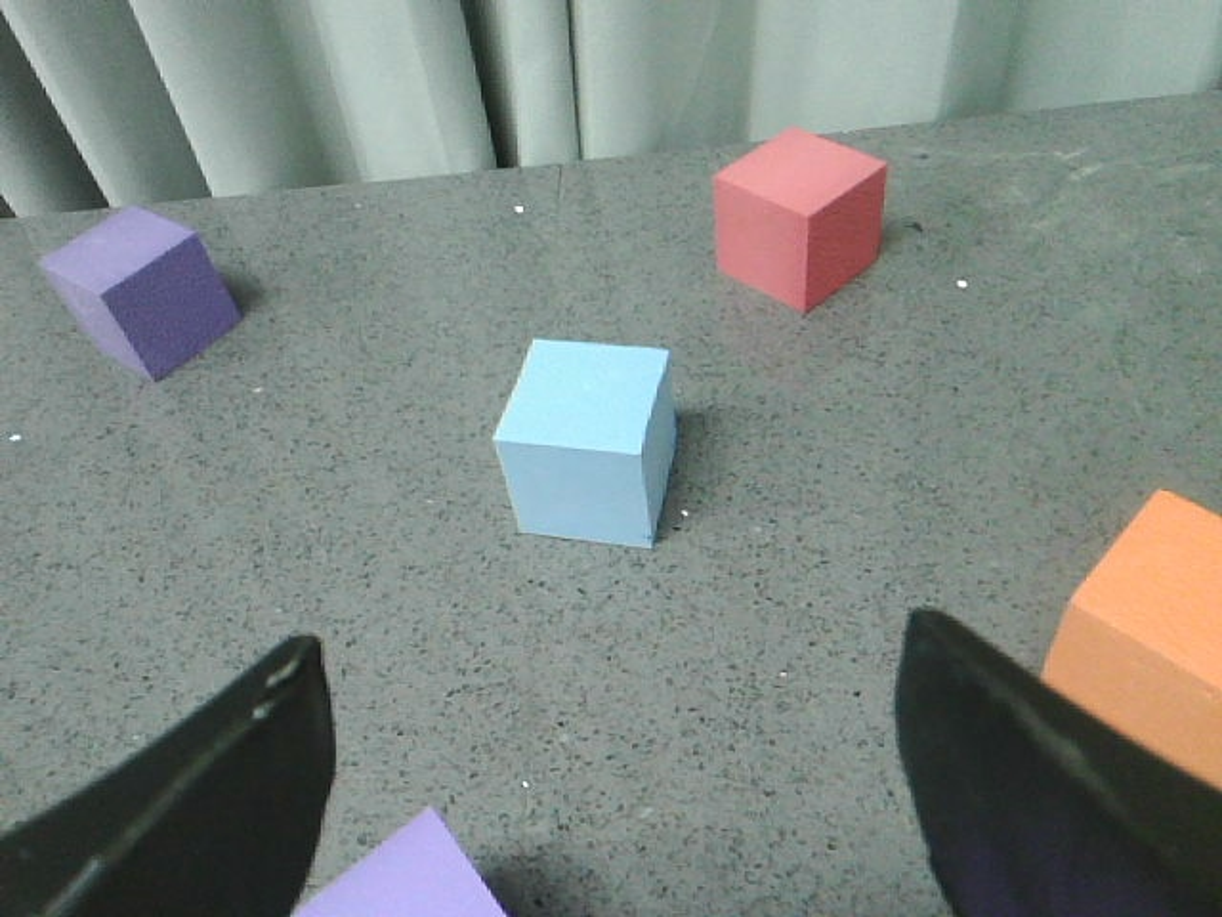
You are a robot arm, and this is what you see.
Subtracting the camera distance of the purple cube seen at (138,281) from that of the orange cube seen at (1135,658), is the result positive or negative?
Answer:
negative
From the camera's view, which side of the pebbly-textured sky-blue foam cube seen at (583,440) should I push, right or left, to slide it toward the purple cube seen at (138,281)?
Answer:
right
Looking from the camera, on which side of the pebbly-textured sky-blue foam cube seen at (583,440) would you fail to find the purple cube seen at (138,281), right or left?
Answer:
right
Which of the orange cube seen at (1135,658) or the purple cube seen at (138,281) could a straight wire from the camera reach using the shorter length?
Answer:
the orange cube
Rotating the picture 90 degrees counterclockwise, which would sit farther right, the purple cube seen at (138,281) or the pebbly-textured sky-blue foam cube seen at (583,440)?
Answer:
the pebbly-textured sky-blue foam cube
